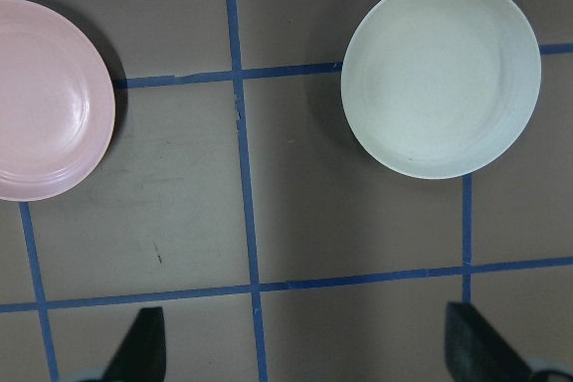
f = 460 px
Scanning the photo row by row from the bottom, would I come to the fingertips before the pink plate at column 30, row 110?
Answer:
Yes.
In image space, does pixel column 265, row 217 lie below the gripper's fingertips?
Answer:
No.
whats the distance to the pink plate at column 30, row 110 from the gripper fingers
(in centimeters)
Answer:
41.9cm.
